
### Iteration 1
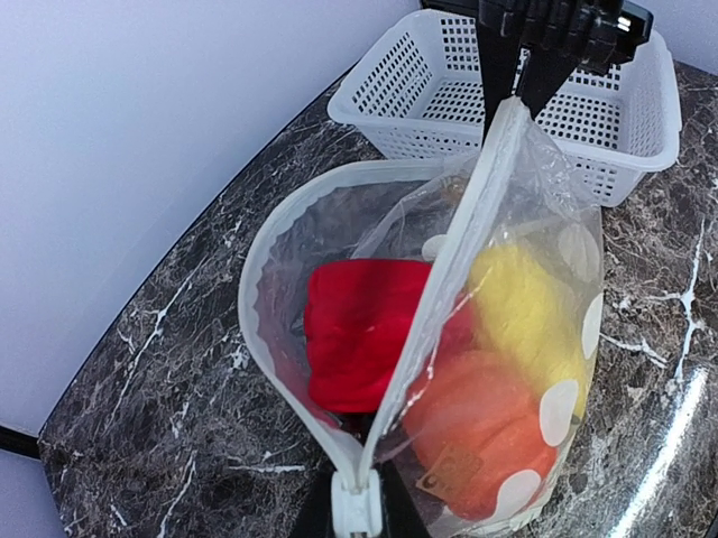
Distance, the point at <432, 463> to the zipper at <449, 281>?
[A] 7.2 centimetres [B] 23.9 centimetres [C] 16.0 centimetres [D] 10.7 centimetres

A


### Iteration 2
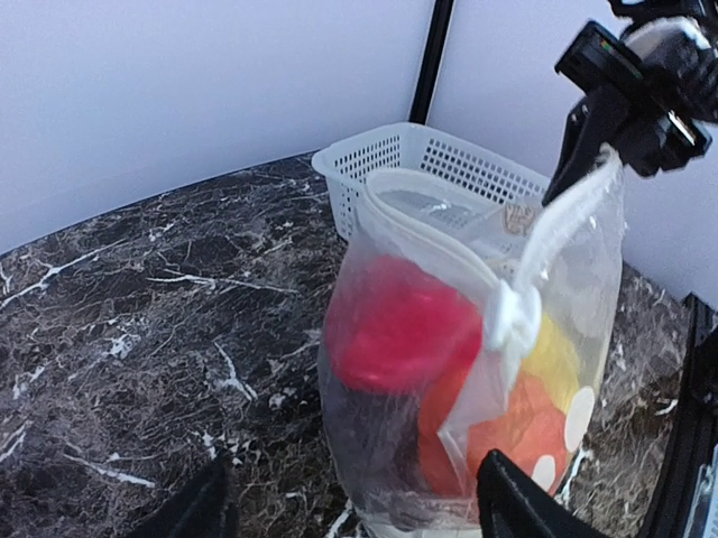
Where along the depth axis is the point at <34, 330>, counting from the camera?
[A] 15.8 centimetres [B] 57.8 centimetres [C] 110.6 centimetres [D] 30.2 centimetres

D

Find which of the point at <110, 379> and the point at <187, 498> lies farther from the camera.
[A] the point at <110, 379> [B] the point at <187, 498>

A

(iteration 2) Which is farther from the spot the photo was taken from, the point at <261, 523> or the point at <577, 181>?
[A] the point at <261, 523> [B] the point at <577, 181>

B


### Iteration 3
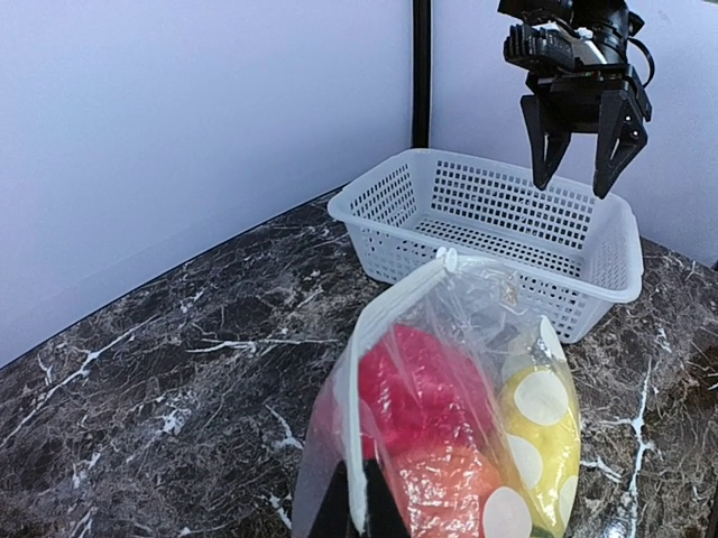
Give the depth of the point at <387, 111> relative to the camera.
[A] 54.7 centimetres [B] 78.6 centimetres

B


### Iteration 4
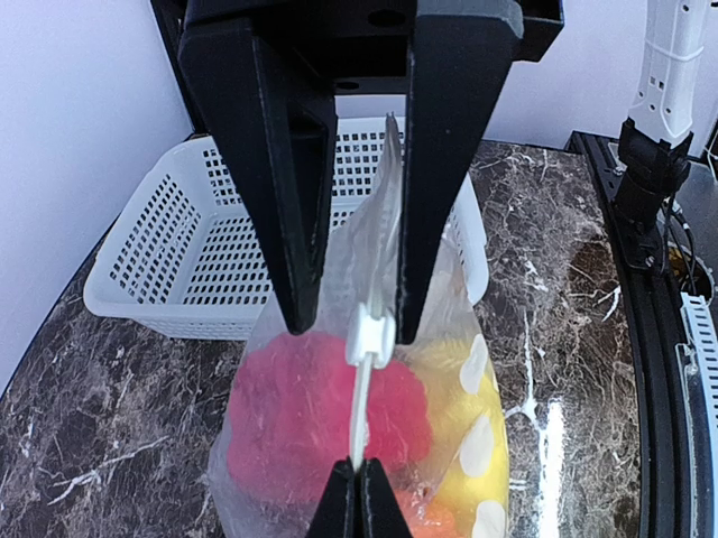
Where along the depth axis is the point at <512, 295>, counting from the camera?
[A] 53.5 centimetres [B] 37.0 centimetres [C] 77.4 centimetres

B

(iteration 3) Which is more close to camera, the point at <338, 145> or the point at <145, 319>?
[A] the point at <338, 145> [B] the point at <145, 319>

B

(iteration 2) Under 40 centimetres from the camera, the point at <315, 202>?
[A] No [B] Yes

A

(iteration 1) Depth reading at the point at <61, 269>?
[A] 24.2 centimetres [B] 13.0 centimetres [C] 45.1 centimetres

C

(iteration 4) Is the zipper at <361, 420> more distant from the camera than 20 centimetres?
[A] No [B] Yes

A

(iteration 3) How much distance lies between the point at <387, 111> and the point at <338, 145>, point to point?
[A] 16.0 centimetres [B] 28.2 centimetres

A

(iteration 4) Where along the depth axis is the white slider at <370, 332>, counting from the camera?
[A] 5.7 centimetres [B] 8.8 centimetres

B

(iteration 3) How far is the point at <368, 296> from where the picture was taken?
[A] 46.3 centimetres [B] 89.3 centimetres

A

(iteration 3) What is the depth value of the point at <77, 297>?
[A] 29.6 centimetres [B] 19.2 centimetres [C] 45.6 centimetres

C

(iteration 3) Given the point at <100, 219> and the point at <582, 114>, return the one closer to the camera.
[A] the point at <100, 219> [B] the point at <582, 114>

B

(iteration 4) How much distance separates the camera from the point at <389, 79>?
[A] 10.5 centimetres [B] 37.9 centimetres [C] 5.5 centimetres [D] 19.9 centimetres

A

